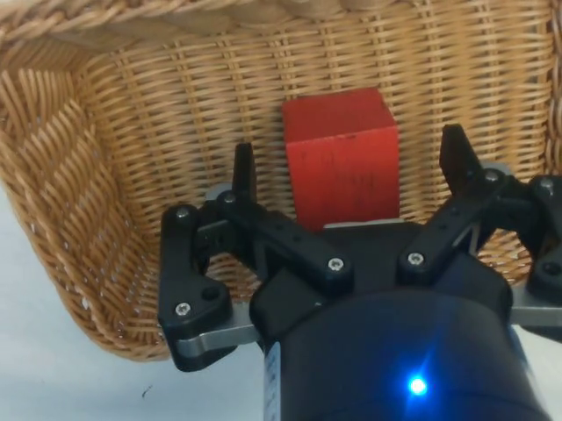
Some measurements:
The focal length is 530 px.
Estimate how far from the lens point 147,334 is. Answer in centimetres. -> 30.2
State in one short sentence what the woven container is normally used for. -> It is normally used for holding or carrying things.
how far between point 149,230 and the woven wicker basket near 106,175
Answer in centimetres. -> 4.3
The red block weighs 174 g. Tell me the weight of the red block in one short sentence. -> The red block weighs 174 g.
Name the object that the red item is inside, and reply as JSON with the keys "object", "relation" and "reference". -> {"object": "red block", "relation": "in", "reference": "wicker basket"}
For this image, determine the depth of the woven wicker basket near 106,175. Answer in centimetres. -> 29.0
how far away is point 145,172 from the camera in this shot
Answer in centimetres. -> 29.7
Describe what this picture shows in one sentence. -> A black robotic gripper with a glowing blue light is positioned over a wicker basket with a red block in it.
